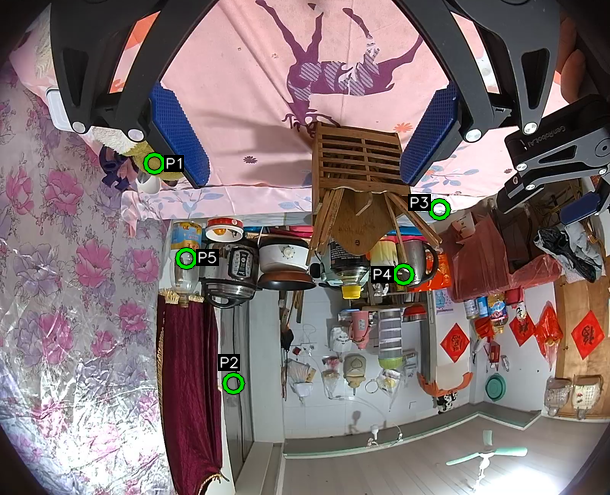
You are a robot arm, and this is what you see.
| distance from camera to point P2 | 2029 mm |
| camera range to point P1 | 302 mm |
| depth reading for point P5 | 681 mm |
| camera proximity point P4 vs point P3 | point P3 |
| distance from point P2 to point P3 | 2321 mm |
